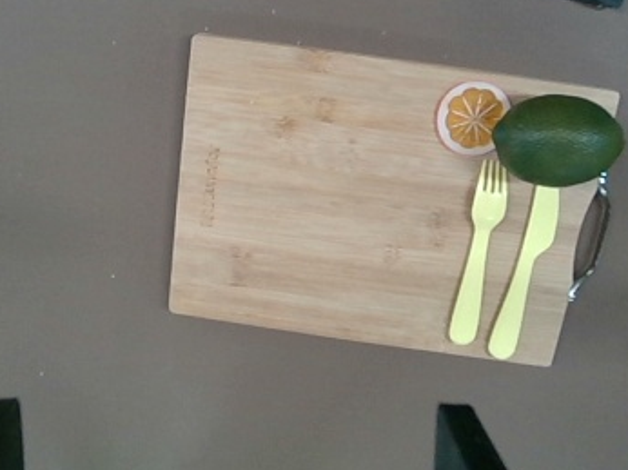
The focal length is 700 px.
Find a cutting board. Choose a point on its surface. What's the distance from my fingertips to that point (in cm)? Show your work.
Where the fingertips would meet: pixel (235, 420), depth: about 16.4 cm
Cutting board: pixel (314, 189), depth: about 56.4 cm
Forward = object depth - fingertip depth = 56.4 - 16.4 = 40.0 cm
Right of the fingertips: about 3.7 cm
Down from the fingertips: about -4.0 cm
Total distance = sqrt(forward^2 + right^2 + down^2) = sqrt(40.0^2 + 3.7^2 + (-4.0)^2) = 40.4 cm
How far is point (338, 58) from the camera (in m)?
0.54
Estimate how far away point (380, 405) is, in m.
0.62
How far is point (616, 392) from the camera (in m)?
0.60
